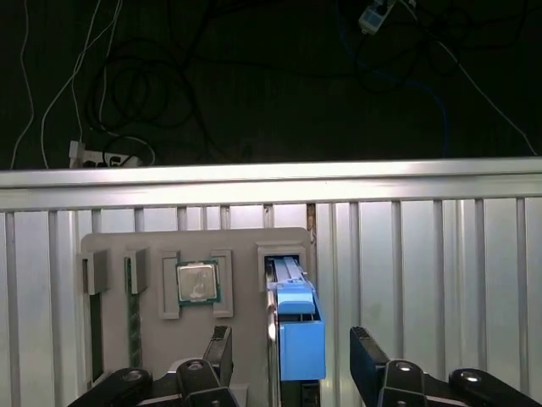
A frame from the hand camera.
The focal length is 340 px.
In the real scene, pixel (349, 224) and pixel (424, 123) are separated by 1.00 m, point to point.
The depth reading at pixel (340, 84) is 1.14 m.
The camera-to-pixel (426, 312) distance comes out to 0.31 m.
